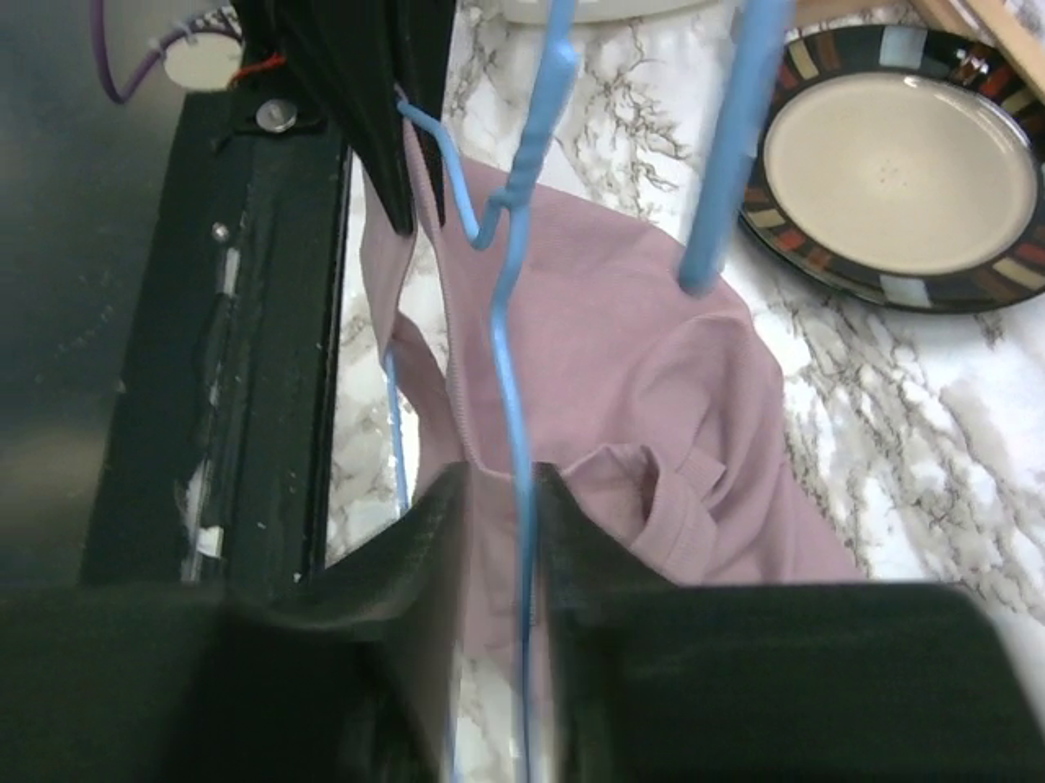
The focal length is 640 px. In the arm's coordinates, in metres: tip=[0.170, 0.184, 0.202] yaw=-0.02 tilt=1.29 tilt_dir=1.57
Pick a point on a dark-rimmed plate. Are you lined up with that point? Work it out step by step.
Dark-rimmed plate: pixel (1006, 278)
Spot straight below the gripper: (534, 588)
Offset right in the picture ≈ 0.264 m
Offset up in the picture ≈ 0.156 m
Picture right, in the arm's axes = (cos(yaw), sin(yaw)) = (cos(-0.02), sin(-0.02)) = (1.000, -0.020)
Picture up, in the arm's axes = (-sin(yaw), cos(yaw)) = (0.020, 1.000)
Move = offset right × picture right + offset up × picture up = 0.264 × (1.000, -0.020) + 0.156 × (0.020, 1.000) = (0.267, 0.151) m
Target = tip + move = (0.170, 0.184) + (0.267, 0.151) = (0.437, 0.335) m
Length of the move = √(0.267² + 0.151²) = 0.307 m
Lined up (within 0.02 m)? 0.307 ≥ 0.02, so no
